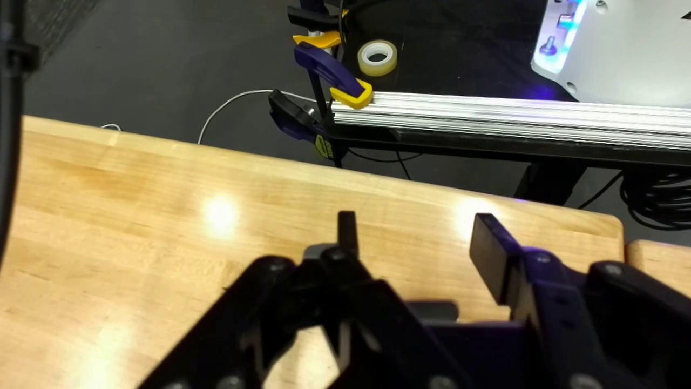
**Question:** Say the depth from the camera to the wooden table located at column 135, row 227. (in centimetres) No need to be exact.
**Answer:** approximately 33 cm

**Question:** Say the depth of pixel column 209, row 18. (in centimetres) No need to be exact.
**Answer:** approximately 200 cm

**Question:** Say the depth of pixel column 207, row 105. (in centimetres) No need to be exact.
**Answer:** approximately 170 cm

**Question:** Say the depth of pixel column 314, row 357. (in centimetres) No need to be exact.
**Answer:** approximately 26 cm

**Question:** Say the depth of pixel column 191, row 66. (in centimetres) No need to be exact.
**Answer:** approximately 184 cm

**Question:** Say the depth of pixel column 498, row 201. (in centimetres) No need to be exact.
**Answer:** approximately 30 cm

